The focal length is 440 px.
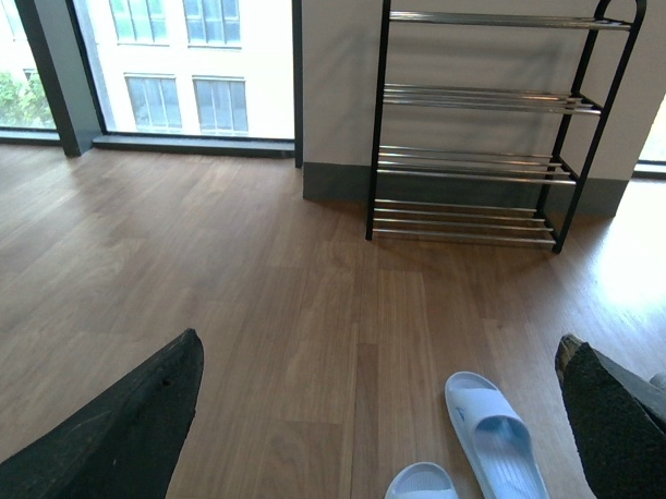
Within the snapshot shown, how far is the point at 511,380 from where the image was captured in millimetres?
740

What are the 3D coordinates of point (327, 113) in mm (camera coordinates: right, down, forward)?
(-15, -383, 1231)

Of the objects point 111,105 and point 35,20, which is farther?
point 111,105

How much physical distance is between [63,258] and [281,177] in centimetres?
70.6

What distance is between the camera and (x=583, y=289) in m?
0.963

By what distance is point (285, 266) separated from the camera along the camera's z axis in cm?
102.5

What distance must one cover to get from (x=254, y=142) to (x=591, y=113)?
119.0cm

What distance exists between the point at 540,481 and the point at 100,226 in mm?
1164

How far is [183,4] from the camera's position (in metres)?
1.712

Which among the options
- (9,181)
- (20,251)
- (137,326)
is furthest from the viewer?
(9,181)

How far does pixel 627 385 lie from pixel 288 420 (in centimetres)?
65.4

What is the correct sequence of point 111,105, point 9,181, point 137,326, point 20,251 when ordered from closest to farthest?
point 137,326 < point 20,251 < point 9,181 < point 111,105

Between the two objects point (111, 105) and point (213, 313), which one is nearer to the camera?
point (213, 313)

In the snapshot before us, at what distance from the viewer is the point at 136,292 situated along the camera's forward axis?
935 mm

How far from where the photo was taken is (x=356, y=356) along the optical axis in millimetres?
783

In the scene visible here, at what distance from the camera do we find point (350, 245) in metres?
1.107

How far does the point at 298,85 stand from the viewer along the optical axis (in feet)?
4.854

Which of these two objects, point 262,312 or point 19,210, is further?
point 19,210

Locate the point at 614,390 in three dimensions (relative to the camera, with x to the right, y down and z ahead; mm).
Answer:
(52, 26, 79)

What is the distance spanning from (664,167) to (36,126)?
8.320 ft

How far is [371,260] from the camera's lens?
1047 mm

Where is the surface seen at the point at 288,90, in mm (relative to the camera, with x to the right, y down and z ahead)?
(-186, -661, 1816)

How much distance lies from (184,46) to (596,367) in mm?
2022
